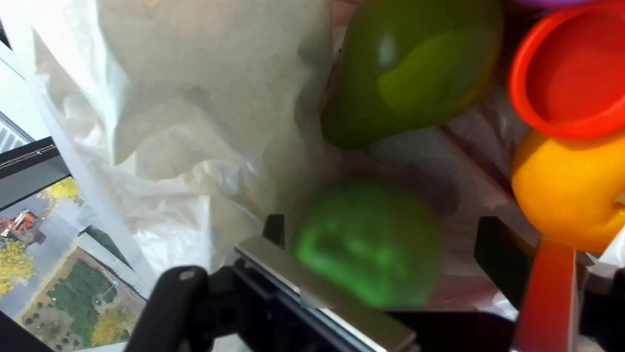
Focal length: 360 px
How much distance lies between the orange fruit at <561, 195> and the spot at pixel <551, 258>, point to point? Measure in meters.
~0.056 m
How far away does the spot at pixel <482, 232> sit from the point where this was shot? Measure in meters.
~0.156 m
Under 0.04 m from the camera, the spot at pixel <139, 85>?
no
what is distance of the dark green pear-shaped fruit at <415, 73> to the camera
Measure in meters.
~0.130 m
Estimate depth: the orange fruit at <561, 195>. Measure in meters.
~0.151 m
